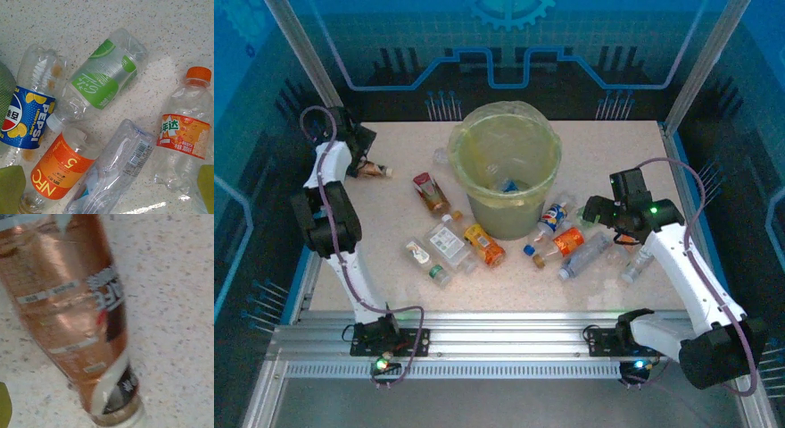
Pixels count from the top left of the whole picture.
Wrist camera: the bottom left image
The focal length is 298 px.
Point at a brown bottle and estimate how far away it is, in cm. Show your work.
Position in the image: (60, 290)
Opposite edges: (24, 324), (119, 275)
Size in the image = sqrt((119 - 24)^2 + (324 - 275)^2) = 107 px
Actual size ≈ 5.2 cm
Distance from the camera = focal length * actual size / size in the image = 298 * 5.2 / 107 = 14.5 cm
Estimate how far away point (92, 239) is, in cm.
14.0
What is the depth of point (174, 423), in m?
0.23
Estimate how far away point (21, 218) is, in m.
0.12
